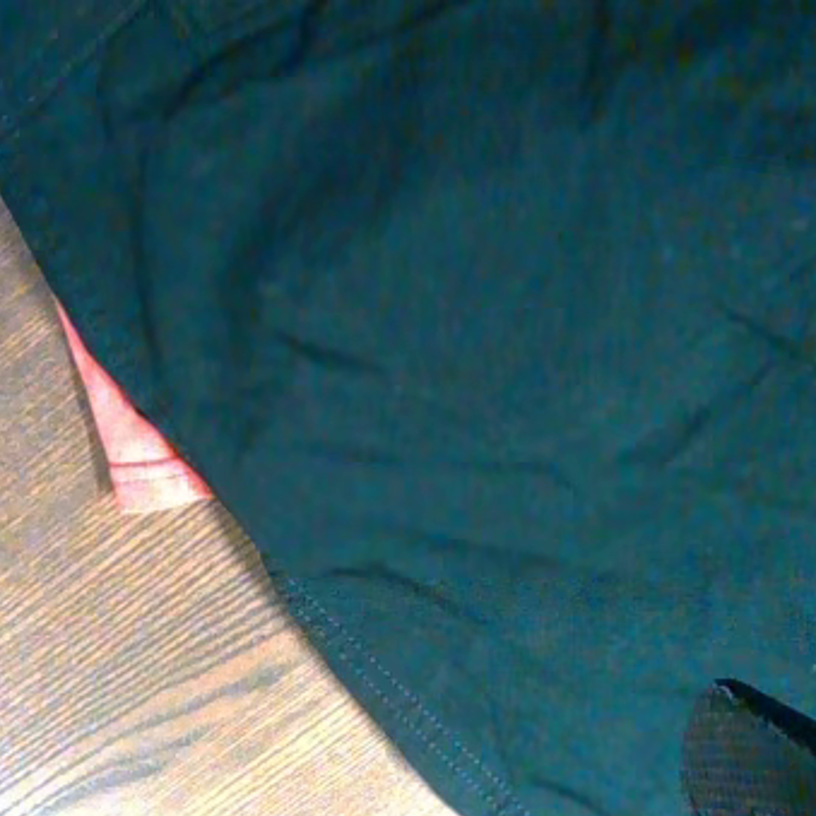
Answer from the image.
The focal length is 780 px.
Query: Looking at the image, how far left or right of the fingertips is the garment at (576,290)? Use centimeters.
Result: right by 7.5
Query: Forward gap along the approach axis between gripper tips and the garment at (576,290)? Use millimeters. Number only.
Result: 158
